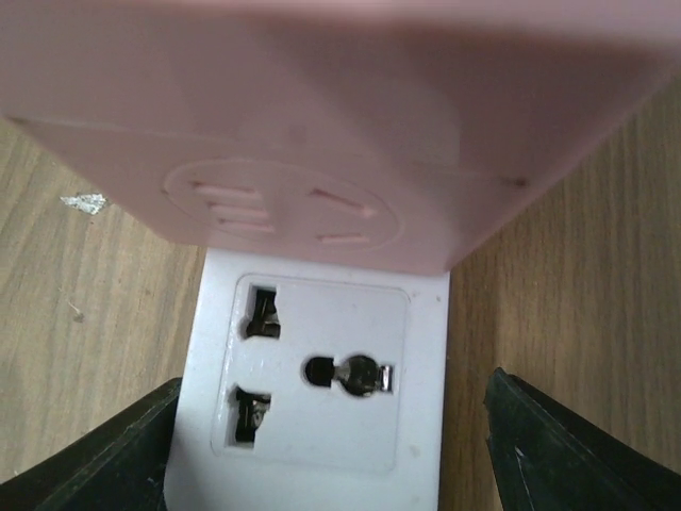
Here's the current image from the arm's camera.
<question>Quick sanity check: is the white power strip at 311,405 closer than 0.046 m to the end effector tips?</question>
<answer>Yes.</answer>
